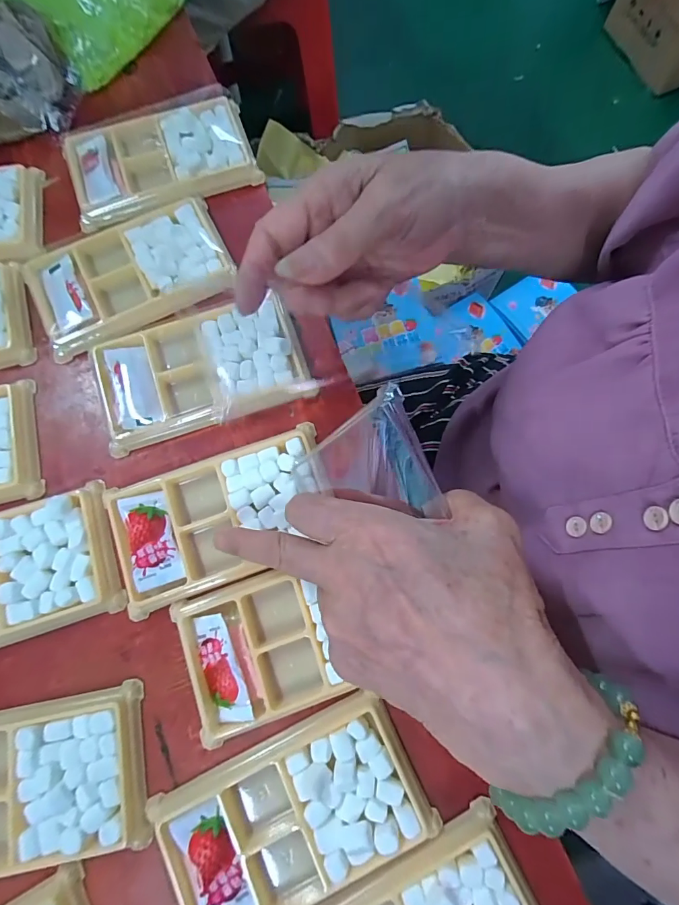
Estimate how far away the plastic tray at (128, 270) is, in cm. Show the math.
Edge pixels: (40, 315), (220, 235)
Physical span ≈ 13.8 cm
Apparent span = √((220 - 40)² + (315 - 235)²) = 197 px
Focal length ≈ 410 px
Depth = focal length · physical span / apparent span = 410 · 13.8 / 197 = 28.7 cm
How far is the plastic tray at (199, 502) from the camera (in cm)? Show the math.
Edge pixels: (106, 511), (316, 440)
Physical span ≈ 13.5 cm
Apparent span = √((316 - 106)² + (511 - 440)²) = 222 px
Depth = focal length · physical span / apparent span = 410 · 13.5 / 222 = 24.9 cm
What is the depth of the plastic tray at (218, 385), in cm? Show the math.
Edge pixels: (102, 403), (298, 339)
Physical span ≈ 13.7 cm
Apparent span = √((298 - 102)² + (403 - 339)²) = 206 px
Depth = focal length · physical span / apparent span = 410 · 13.7 / 206 = 27.3 cm
